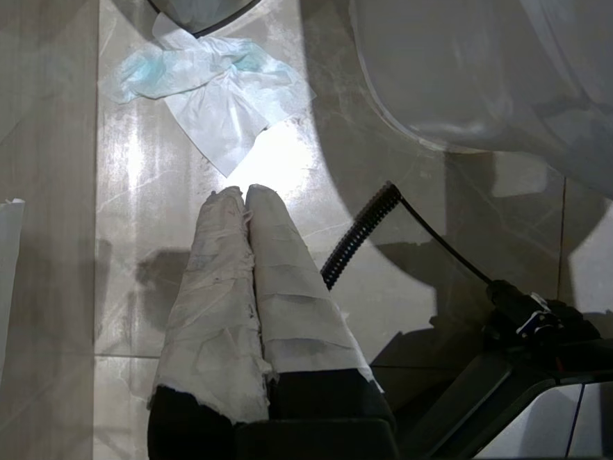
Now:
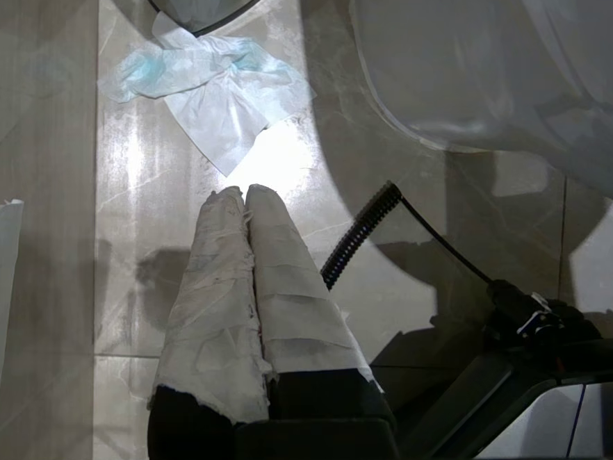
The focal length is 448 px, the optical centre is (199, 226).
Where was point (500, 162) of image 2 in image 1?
[499, 162]
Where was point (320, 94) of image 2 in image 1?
[320, 94]
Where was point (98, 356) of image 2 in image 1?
[98, 356]
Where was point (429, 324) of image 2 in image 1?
[428, 324]
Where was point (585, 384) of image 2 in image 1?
[584, 384]
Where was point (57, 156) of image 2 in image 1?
[57, 157]
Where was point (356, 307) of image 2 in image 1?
[356, 307]
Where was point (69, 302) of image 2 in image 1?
[70, 302]
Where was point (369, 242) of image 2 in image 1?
[369, 242]
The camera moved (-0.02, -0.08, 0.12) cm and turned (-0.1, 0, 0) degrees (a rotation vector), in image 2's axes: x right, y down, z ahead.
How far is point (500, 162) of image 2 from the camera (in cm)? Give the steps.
Same point in image 1: (499, 162)
Lens distortion: small
With the camera's turn undone = (499, 162) rotated by (0.1, 0, 0) degrees = (499, 161)
Disparity in x = 499 - 500 = -1 px, too small to triangulate
Estimated depth ~ 58.2 cm
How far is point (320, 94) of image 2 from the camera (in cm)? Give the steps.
Same point in image 1: (320, 94)
Lens distortion: small
With the camera's turn undone = (320, 94) rotated by (0.1, 0, 0) degrees = (320, 93)
Disparity in y = 93 - 94 = -1 px, too small to triangulate
Estimated depth ~ 59.2 cm
